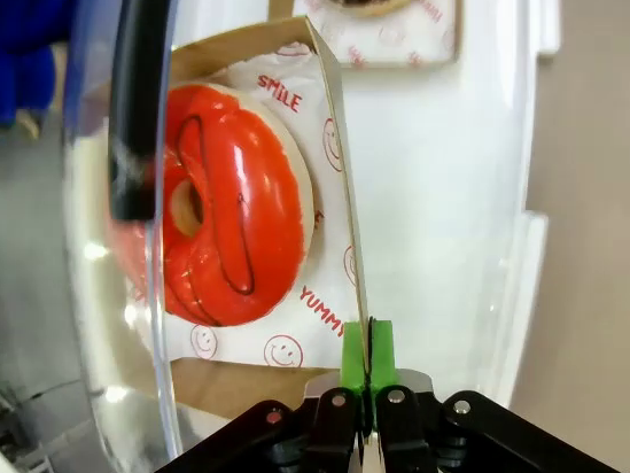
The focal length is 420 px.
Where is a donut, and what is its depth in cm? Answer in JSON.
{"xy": [239, 207], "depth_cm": 12.1}
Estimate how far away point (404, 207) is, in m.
0.281
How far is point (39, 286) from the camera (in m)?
1.408
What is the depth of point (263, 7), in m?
0.299
